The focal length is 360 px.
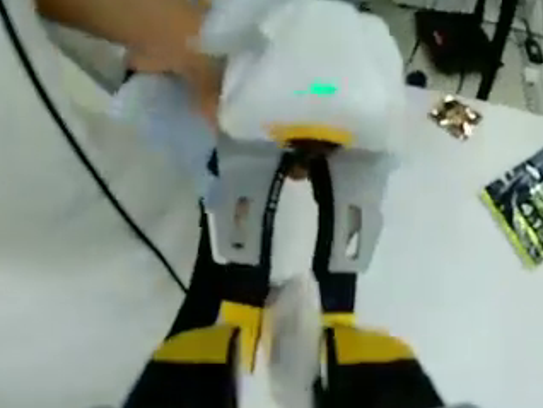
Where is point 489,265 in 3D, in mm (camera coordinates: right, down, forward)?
(237, 73, 337)

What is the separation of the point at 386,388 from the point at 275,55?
0.331ft

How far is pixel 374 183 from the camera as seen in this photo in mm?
168

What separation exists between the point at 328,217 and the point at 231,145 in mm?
59

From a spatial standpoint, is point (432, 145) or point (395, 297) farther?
point (432, 145)

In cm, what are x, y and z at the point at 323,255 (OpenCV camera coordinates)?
(2.6, 2.6, 17.7)

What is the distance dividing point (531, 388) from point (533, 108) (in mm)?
1448

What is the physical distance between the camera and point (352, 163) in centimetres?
16.7

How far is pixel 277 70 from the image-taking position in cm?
10.8

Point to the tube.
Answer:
(294, 381)

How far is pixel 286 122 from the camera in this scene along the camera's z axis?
114 mm

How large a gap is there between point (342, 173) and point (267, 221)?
43 millimetres

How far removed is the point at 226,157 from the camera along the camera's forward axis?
168mm

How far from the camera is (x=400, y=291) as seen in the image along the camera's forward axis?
1.144ft

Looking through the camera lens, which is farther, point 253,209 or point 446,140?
point 446,140

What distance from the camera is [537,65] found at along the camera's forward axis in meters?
1.324

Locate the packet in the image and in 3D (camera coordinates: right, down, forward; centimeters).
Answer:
(537,202), at (32.3, 0.6, 35.1)

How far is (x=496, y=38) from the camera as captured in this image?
0.602 meters
